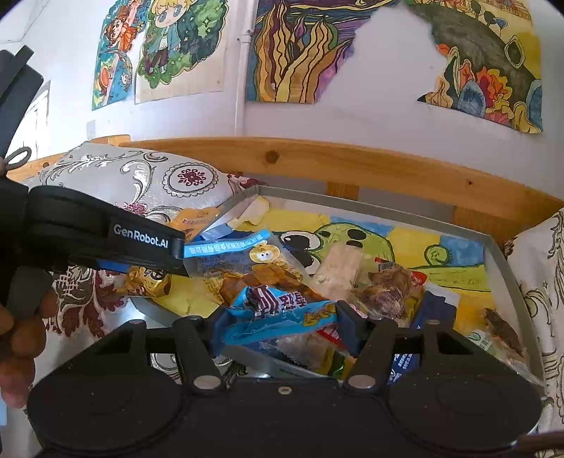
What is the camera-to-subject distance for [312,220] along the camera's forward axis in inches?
14.32

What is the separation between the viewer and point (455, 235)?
1.006 feet

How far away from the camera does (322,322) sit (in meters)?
0.12

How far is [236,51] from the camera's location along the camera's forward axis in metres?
0.39

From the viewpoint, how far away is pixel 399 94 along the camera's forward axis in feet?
1.11

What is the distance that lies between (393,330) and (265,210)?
31.8cm

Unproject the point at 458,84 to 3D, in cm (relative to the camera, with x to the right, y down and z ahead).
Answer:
(27.5, -25.1, 29.2)

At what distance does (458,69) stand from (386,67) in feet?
0.41

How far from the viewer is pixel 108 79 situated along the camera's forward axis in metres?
0.51

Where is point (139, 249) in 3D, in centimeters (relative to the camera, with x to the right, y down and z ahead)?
(-6.6, 0.3, 10.7)

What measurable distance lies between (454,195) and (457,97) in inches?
6.66

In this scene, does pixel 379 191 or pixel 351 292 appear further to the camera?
pixel 379 191

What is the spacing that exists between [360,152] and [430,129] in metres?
0.14

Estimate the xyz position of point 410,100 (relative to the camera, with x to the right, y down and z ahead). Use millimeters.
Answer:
(196, -223, 334)

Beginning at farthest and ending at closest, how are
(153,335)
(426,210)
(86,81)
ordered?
(86,81), (426,210), (153,335)

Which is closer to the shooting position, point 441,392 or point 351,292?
point 441,392

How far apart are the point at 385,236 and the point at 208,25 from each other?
524mm

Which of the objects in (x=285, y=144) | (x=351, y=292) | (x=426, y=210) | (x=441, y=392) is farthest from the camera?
(x=285, y=144)

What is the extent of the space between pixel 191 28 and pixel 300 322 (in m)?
0.60

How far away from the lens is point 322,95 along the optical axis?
0.38m

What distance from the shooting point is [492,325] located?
16.2 cm

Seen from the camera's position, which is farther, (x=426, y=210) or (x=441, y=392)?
(x=426, y=210)

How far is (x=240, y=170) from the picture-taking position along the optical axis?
401mm
